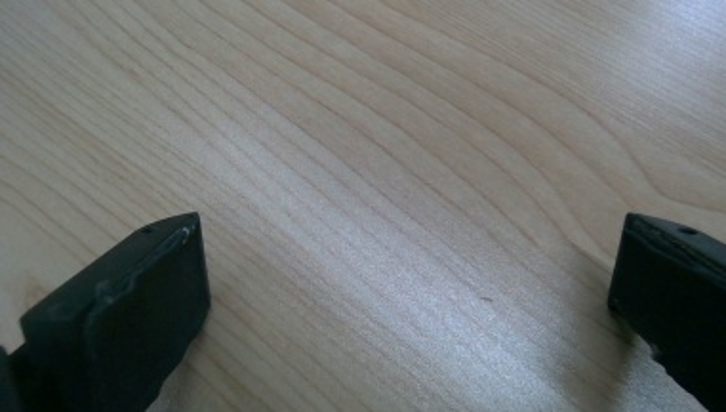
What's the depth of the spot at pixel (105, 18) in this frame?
5.6 inches
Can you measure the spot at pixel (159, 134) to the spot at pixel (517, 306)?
4.2 inches
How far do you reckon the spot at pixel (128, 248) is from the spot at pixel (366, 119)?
2.9 inches
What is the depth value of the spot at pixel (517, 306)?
3.7 inches
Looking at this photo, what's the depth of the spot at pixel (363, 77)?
5.0 inches
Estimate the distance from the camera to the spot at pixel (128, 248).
2.6 inches
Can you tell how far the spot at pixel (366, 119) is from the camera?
4.7 inches
